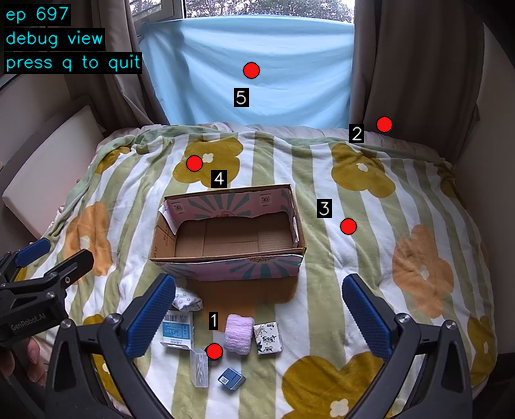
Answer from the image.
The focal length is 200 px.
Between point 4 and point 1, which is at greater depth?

point 4

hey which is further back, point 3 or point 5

point 5

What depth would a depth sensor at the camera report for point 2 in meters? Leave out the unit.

0.763

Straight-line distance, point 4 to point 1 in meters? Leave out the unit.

0.598

